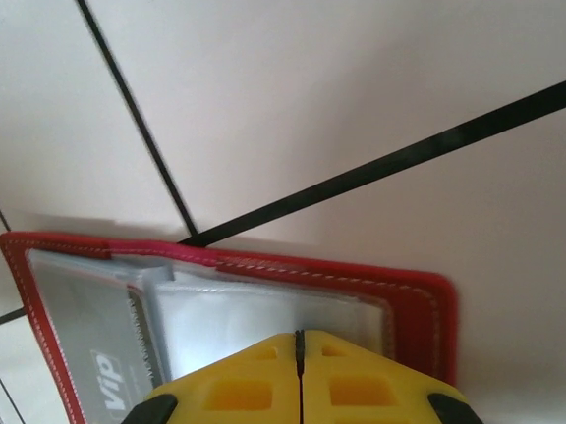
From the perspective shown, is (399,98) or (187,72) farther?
(187,72)

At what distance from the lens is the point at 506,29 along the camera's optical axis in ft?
0.195

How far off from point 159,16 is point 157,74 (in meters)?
0.013

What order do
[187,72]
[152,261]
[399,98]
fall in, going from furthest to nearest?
[152,261]
[187,72]
[399,98]

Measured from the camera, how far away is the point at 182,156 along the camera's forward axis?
10.1 centimetres

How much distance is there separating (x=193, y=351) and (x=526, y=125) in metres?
0.098

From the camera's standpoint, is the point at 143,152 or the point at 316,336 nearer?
the point at 316,336

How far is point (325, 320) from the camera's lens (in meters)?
0.091

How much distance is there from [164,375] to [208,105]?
8.1cm

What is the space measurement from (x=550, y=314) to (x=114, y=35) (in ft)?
0.382

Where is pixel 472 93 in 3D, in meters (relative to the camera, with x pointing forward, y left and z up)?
(0.064, -0.032, 0.020)

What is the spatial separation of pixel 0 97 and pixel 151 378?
10.8 centimetres

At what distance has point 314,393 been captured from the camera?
0.209 feet

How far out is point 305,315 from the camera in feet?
0.305

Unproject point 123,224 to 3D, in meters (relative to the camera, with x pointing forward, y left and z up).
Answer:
(0.122, 0.050, -0.004)

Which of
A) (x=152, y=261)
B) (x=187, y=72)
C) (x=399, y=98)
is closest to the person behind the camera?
(x=399, y=98)

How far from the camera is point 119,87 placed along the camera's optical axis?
0.105 metres

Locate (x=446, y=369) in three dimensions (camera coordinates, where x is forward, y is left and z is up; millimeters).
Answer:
(82, -35, -34)

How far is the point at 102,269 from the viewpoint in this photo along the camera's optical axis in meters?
0.117

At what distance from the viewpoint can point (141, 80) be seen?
0.100 metres

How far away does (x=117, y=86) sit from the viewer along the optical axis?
105mm

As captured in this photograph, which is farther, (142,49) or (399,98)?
(142,49)

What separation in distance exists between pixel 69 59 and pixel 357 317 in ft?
0.347
